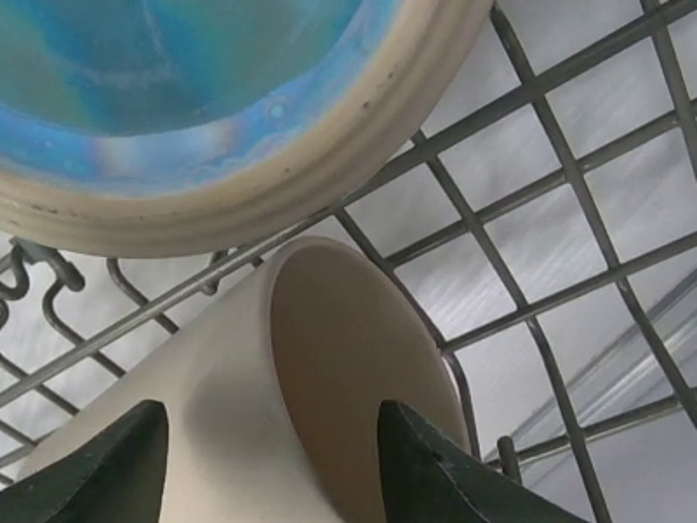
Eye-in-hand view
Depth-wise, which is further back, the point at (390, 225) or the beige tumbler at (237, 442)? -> point at (390, 225)
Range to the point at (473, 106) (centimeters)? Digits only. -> 22
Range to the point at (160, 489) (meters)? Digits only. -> 0.13
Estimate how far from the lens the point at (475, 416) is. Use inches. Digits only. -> 11
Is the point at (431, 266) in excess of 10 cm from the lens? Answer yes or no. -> Yes
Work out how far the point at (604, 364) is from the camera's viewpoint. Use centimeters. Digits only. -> 27
